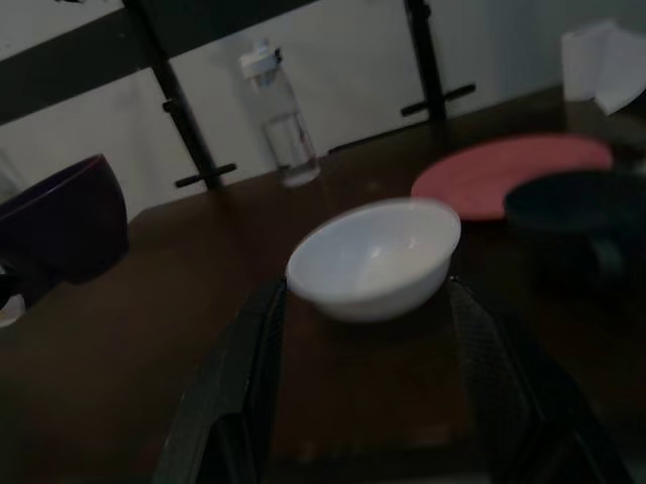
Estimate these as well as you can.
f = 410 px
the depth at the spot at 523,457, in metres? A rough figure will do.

0.07 metres

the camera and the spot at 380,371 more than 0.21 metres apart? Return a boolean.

true

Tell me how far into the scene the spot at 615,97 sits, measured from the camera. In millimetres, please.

558 millimetres

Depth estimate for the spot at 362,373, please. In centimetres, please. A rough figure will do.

27 centimetres

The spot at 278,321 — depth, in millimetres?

89 millimetres

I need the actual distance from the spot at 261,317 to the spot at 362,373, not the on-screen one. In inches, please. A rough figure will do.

8 inches

